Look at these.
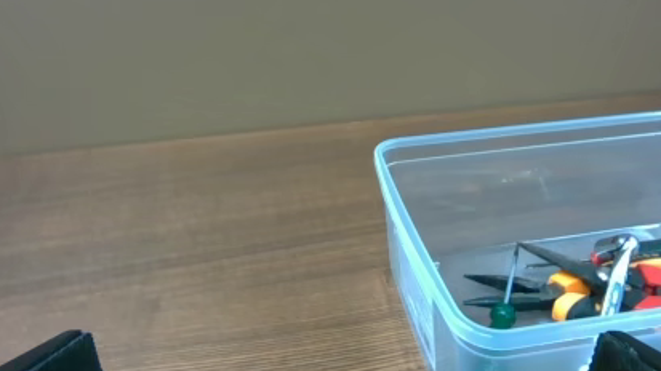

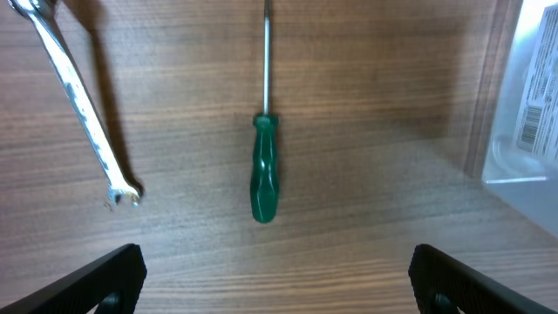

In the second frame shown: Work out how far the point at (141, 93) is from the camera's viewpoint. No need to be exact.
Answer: approximately 17 centimetres
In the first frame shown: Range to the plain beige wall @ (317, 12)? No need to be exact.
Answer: approximately 56 centimetres
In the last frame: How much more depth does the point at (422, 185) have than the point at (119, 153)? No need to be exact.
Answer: approximately 3 centimetres
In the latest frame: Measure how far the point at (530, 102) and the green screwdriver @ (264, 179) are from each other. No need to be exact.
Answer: approximately 16 centimetres
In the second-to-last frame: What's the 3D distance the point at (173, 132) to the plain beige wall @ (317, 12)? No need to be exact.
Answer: approximately 22 centimetres
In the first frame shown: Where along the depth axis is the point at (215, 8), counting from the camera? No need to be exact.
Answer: approximately 55 centimetres
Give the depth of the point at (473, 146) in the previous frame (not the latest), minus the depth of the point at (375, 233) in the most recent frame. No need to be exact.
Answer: 13 centimetres
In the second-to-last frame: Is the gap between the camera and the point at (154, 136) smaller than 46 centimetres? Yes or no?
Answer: no
